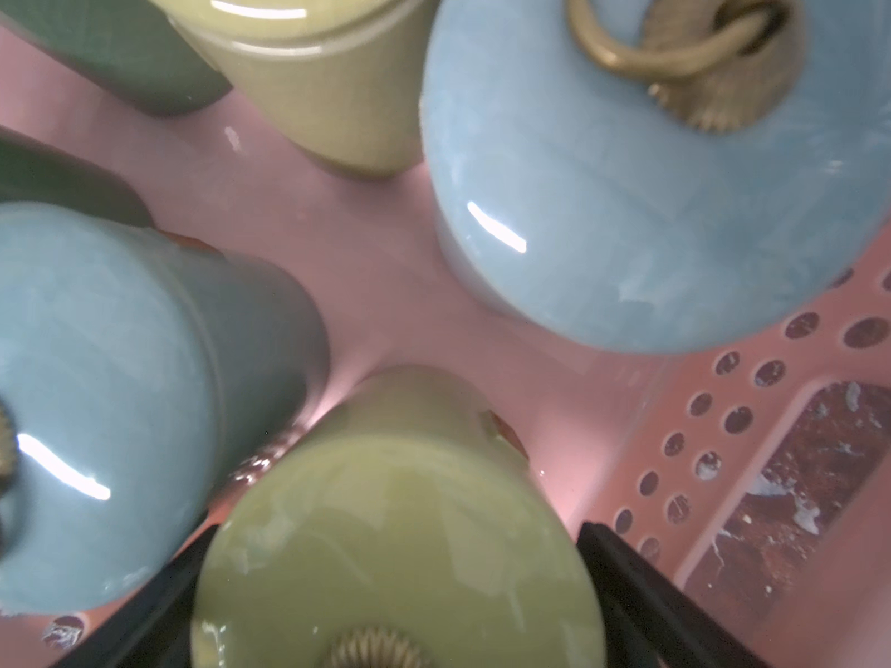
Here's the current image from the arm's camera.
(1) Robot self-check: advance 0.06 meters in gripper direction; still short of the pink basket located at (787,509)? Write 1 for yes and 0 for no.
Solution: 0
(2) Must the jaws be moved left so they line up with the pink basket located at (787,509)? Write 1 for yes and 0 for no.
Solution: 0
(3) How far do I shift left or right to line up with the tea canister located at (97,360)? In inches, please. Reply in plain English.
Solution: The off-center distance of the tea canister located at (97,360) from the gripper centerline is 2.2 inches to the left.
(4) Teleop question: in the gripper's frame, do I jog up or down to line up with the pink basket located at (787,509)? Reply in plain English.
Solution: For pointing at the pink basket located at (787,509), the required vertical shift in the tool frame is down.
